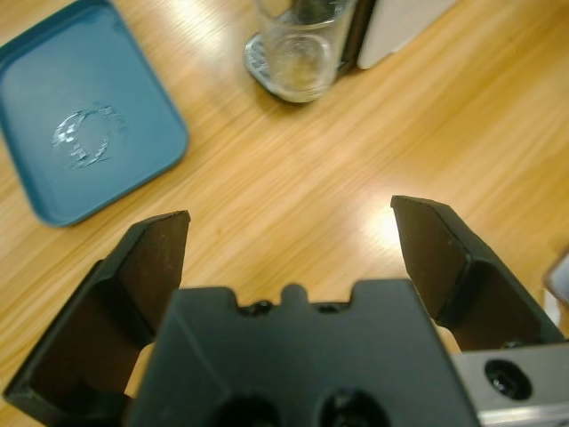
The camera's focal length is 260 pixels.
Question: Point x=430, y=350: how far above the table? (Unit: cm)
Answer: Around 20.8 centimetres

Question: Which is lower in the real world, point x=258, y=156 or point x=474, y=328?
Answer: Point x=258, y=156

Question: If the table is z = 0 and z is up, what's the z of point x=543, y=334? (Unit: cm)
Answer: Around 19.7 centimetres

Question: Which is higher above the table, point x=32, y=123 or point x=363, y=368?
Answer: Point x=363, y=368

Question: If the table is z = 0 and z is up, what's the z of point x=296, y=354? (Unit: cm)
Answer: Around 21.0 centimetres

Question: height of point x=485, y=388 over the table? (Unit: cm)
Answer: Around 20.7 centimetres

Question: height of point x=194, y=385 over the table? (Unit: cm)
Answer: Around 21.2 centimetres

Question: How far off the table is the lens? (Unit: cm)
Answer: Around 25.5 centimetres

